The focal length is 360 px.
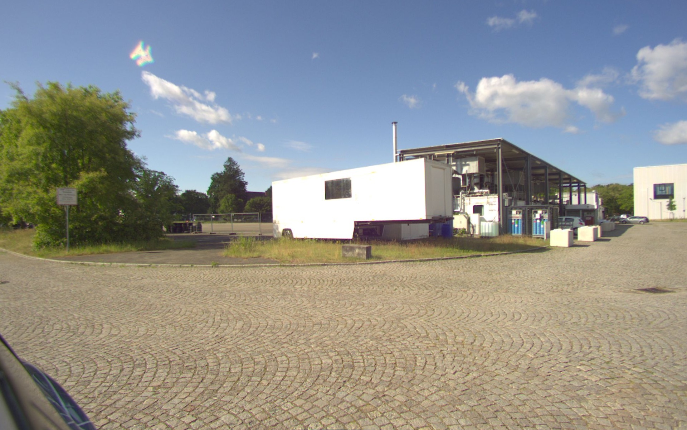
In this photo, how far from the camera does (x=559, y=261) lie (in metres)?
12.7

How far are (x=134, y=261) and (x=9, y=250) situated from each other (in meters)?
12.0

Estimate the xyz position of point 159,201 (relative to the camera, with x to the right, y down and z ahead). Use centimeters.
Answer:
(-1074, -70, 2147)

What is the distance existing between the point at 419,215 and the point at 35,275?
1302 cm

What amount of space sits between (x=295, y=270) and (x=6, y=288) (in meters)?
6.99

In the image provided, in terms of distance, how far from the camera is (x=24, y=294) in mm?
7550

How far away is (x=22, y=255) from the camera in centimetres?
1649

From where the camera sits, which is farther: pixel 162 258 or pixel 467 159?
pixel 467 159

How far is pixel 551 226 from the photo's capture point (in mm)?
21168

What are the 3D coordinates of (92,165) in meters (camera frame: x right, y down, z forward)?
(-14.37, -2.76, 20.88)

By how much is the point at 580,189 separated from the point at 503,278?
55936 mm

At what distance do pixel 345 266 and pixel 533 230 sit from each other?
59.9 ft

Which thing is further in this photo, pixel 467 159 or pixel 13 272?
pixel 467 159

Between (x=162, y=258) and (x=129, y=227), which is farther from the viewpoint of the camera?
(x=129, y=227)

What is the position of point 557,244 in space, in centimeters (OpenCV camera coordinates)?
(1126, 154, 1831)

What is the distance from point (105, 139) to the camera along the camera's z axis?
18072 millimetres

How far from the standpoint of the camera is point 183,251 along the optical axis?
17.8m

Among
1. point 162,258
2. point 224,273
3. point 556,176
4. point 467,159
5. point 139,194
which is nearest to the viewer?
point 224,273

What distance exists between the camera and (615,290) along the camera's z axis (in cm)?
815

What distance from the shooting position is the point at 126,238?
61.3ft

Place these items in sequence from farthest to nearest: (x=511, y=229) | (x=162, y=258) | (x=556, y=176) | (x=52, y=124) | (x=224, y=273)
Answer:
(x=556, y=176) > (x=511, y=229) > (x=52, y=124) > (x=162, y=258) > (x=224, y=273)

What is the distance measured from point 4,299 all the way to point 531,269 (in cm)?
1312

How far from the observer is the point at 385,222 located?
1641 cm
